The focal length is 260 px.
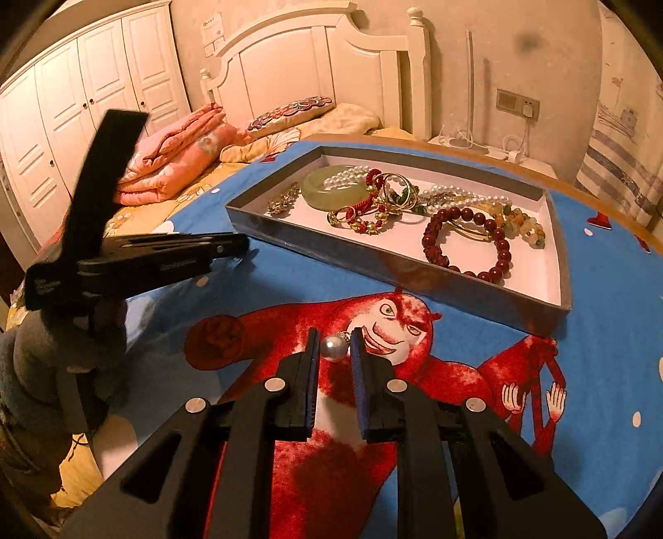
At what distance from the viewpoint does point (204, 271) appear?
0.146 meters

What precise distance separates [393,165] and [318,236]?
16.8 cm

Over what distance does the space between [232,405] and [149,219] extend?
958 millimetres

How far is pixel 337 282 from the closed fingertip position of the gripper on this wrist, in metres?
0.062

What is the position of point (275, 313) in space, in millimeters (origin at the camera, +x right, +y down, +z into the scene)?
(-40, 27, 171)

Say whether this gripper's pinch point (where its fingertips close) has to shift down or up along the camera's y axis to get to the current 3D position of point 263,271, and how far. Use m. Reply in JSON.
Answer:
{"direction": "up", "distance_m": 0.039}

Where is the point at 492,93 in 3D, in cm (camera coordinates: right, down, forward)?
(59.5, -67.6, 63.4)

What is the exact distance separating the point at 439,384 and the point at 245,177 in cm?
35.5

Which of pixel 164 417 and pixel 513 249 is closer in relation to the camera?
pixel 164 417

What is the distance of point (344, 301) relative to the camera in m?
0.171

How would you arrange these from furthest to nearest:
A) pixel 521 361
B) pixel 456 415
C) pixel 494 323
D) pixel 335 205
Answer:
1. pixel 335 205
2. pixel 494 323
3. pixel 521 361
4. pixel 456 415

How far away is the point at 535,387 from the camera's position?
0.340 feet

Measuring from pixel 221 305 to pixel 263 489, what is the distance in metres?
0.163

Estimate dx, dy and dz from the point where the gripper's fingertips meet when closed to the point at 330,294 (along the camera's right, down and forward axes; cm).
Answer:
(-0.3, -2.2, 4.7)

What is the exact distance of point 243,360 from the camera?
148 mm

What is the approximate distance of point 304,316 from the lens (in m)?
0.167

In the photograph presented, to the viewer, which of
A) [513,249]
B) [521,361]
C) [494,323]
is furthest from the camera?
[513,249]

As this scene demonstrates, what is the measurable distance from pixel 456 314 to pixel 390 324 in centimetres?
4.4

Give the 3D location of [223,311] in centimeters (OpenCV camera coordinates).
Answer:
(-8.2, 2.8, 17.9)

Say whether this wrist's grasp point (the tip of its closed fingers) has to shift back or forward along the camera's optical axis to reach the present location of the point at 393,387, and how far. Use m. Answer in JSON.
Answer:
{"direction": "back", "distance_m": 0.056}

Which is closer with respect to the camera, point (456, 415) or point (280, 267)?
point (456, 415)

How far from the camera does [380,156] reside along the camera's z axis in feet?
0.934

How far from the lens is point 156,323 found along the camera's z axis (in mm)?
176

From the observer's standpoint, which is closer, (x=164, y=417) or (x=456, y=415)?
(x=456, y=415)

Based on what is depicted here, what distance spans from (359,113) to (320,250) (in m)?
0.959

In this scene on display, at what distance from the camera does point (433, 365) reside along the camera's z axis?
5.11 inches

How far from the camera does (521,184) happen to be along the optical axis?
0.204 metres
